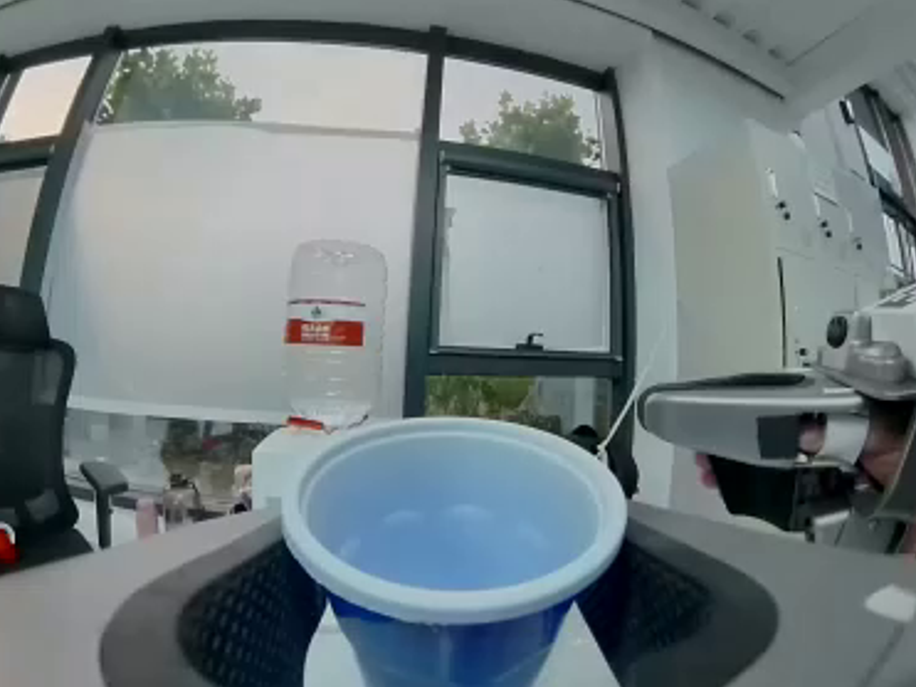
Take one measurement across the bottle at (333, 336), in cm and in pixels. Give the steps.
Physical size ≈ 21.8 cm
Edge pixels: (285, 333), (381, 339)
Size in the image = √((381 - 285)² + (339 - 333)²) = 96 px
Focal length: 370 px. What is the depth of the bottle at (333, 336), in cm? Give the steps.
Depth = focal length × physical size / size in the image = 370 × 21.8 / 96 = 84.0 cm
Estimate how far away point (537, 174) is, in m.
1.453
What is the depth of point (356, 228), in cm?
138.7
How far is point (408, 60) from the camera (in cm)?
148.7
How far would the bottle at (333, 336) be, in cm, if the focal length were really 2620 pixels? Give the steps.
Depth = focal length × physical size / size in the image = 2620 × 21.8 / 96 = 595.0 cm
